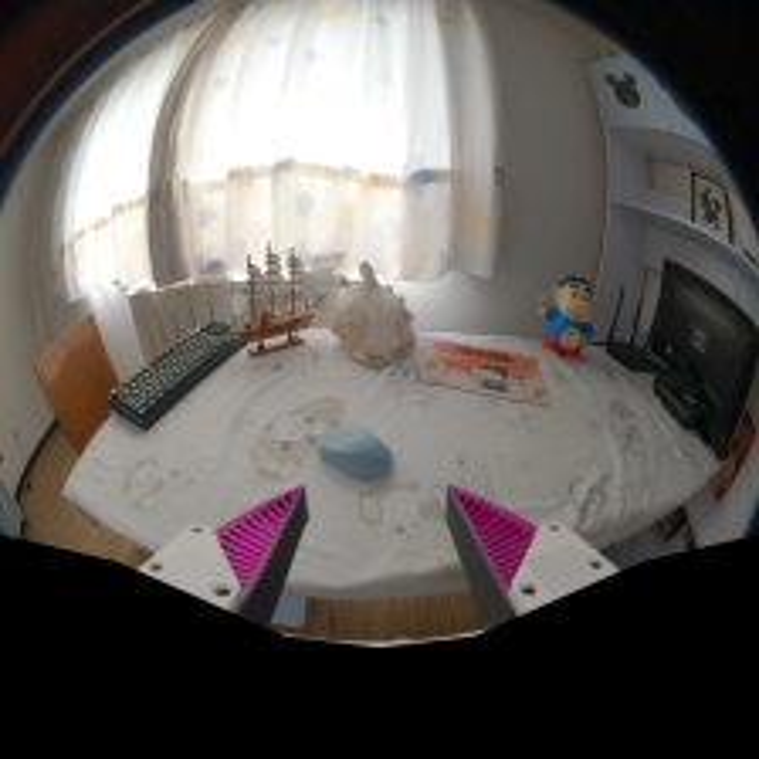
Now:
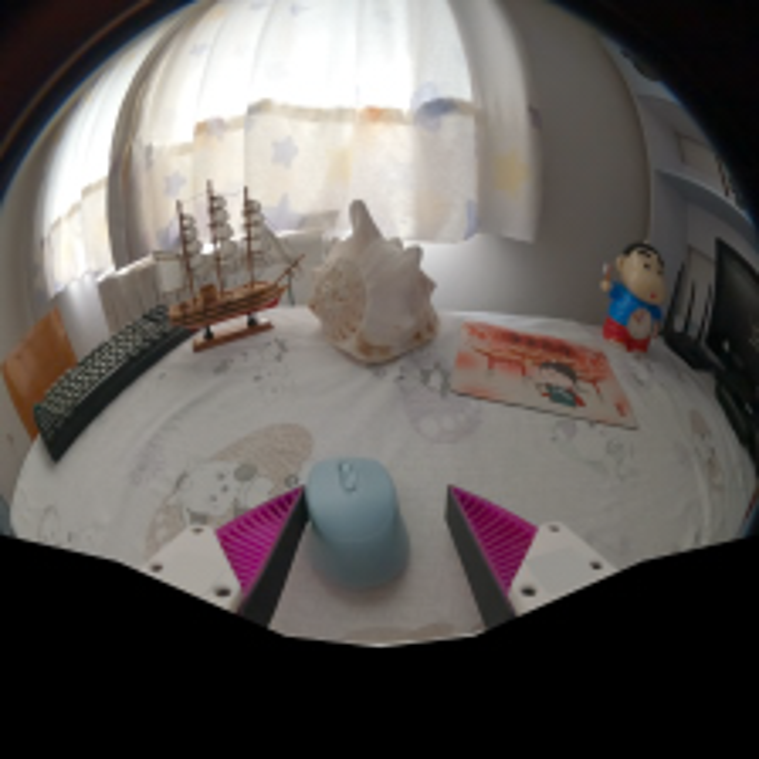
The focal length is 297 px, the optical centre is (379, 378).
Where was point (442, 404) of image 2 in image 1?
[415, 388]
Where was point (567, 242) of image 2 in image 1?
[521, 274]
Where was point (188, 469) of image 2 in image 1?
[272, 421]
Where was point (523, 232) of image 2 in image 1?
[484, 270]
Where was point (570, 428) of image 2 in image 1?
[494, 403]
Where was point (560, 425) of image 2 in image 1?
[487, 401]
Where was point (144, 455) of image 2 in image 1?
[236, 417]
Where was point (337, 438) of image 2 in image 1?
[358, 404]
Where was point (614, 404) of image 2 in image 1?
[533, 391]
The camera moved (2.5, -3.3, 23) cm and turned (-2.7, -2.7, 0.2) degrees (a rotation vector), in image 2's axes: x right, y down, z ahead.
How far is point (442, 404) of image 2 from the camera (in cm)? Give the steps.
In image 1: (415, 388)
Lens distortion: small
Without the rotation = (415, 388) rotated by (2.7, 2.7, -0.2) degrees = (429, 374)
Disparity in y = 374 - 404 = -30 px
Pixels from centre = 374 - 378 = -4 px
Depth = (focal length * move down - pixels from centre * move ahead) / disparity = (297 * (-3.3) - (-4) * 23) / (-30) = (-980.1 - (-92)) / (-30) = -888.1 / (-30) = 29.6 cm
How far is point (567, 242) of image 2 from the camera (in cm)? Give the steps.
In image 1: (521, 274)
Lens distortion: too large to triangulate
Estimated depth ≈ 58.0 cm
